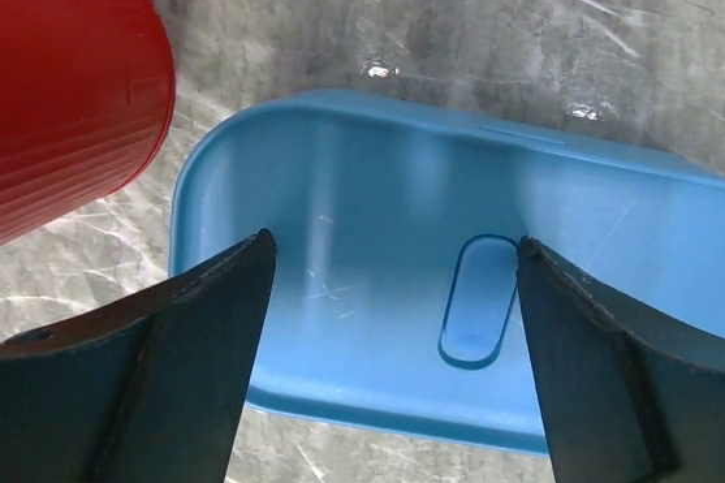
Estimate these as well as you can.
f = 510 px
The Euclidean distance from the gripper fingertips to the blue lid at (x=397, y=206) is 0.012 m.
